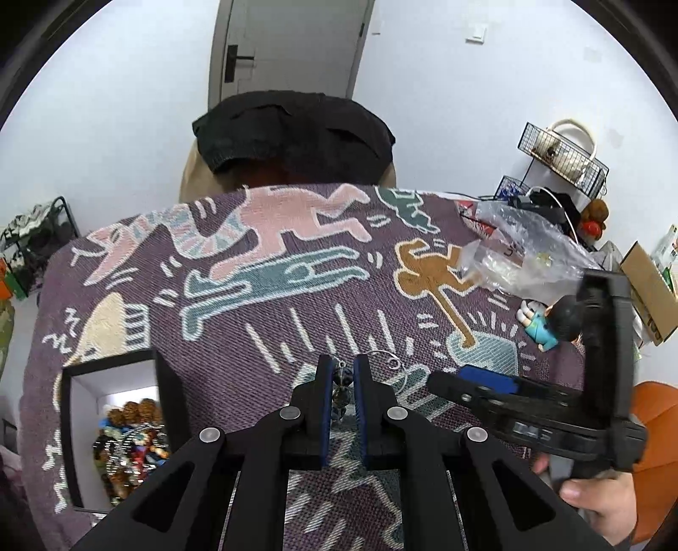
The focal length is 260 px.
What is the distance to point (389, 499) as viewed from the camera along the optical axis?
157 mm

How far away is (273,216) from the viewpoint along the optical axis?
36.0 cm

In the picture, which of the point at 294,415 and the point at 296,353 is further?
the point at 296,353

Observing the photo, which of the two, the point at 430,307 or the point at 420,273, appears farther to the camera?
the point at 420,273

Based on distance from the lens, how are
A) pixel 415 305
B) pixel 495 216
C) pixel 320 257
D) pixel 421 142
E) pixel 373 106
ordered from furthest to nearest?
pixel 373 106
pixel 421 142
pixel 495 216
pixel 320 257
pixel 415 305

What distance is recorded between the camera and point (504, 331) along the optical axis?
0.993 ft

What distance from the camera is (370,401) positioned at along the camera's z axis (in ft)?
0.285

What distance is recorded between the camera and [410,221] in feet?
1.438

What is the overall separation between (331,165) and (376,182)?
0.369ft

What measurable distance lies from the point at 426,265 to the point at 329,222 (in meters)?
0.157

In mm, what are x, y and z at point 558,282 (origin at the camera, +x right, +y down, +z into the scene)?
(321, -18, 287)

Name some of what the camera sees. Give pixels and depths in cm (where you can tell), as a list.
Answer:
- black garment (292,136): 49.9 cm
- cardboard box (648,293)
- black-rimmed box (162,382): 14.2 cm
- crumpled clear plastic bag (521,250)
- dark beaded bracelet (342,392)

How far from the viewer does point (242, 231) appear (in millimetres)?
339

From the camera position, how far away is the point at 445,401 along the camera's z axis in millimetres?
225

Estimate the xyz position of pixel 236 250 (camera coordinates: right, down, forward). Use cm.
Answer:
(-13.4, -5.7, 31.3)

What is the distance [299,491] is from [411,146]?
1.315m

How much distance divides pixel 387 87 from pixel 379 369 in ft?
4.761

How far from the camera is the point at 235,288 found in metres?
0.273
